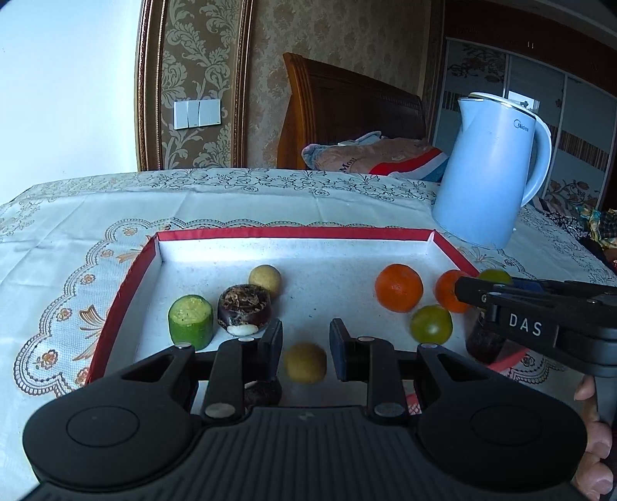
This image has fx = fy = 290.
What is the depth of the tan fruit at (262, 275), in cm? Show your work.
True span ≈ 2.7 cm
Endpoints: (252, 269), (280, 287)
Span in pixels = √((280 - 252)² + (287 - 269)²) = 33 px
Depth = focal length × true span / span in pixels = 290 × 2.7 / 33 = 23.7 cm
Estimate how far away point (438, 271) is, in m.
0.305
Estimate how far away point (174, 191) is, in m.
0.434
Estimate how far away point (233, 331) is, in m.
0.198
